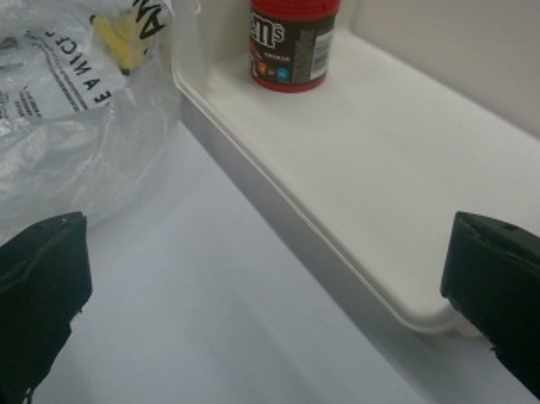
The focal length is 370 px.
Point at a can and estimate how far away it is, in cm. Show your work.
Position in the image: (294, 41)
Endpoints: (250, 45), (330, 45)
Apparent size = 330 - 250 = 80 px
Real size: about 5.9 cm
Distance = focal length * real size / apparent size = 370 * 5.9 / 80 = 27.3 cm
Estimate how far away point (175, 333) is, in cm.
17.4
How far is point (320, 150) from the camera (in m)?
0.250
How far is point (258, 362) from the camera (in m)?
0.167
